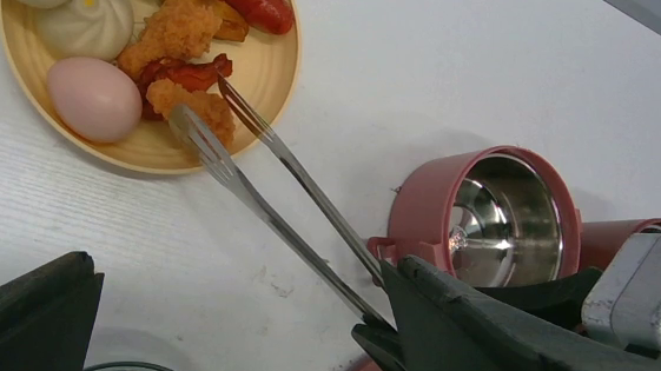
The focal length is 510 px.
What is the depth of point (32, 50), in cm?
31.0
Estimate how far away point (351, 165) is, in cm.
41.4
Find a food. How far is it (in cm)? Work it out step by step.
Location: (92, 91)
Edge pixels: (57, 61), (129, 132)
Size in the image = √((129 - 57)² + (132 - 61)²) = 101 px
Physical size ≈ 5.9 cm
Distance from the camera = focal length × physical size / size in the image = 510 × 5.9 / 101 = 29.8 cm
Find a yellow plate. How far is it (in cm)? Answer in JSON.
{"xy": [265, 55], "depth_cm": 38.1}
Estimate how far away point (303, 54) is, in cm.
40.3
